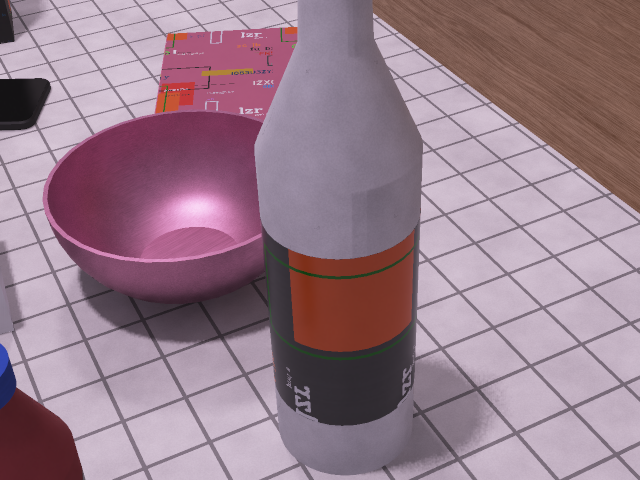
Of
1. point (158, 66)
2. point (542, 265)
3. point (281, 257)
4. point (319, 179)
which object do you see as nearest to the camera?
point (319, 179)

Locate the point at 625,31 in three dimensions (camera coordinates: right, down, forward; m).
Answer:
(0.729, -0.498, 2.331)

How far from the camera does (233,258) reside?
0.575 metres

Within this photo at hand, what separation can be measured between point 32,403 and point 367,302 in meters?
0.156

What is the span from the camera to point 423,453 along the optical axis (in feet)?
1.756

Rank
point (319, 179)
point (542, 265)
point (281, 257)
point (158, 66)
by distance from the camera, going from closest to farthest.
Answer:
point (319, 179) < point (281, 257) < point (542, 265) < point (158, 66)

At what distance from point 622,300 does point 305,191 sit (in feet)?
0.981

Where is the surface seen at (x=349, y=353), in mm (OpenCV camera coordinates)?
(14, 54, 469)

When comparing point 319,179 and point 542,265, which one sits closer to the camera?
point 319,179

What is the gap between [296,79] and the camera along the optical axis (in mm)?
406

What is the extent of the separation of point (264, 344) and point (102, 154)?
0.187m

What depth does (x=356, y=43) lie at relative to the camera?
0.395 meters

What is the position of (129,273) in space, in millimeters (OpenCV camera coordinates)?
(-112, 20, 573)

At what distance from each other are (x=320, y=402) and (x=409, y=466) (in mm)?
72

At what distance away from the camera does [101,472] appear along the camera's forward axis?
0.532 metres

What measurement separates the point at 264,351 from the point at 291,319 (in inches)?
5.49

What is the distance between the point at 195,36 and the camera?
919 mm

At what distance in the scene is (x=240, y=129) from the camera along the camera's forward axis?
0.694 metres

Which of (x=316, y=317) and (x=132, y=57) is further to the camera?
(x=132, y=57)

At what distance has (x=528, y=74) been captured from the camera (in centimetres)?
218.2

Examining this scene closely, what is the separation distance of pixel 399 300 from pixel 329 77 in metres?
0.119

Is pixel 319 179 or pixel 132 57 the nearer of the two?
pixel 319 179

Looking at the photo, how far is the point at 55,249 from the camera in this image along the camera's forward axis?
0.689 meters
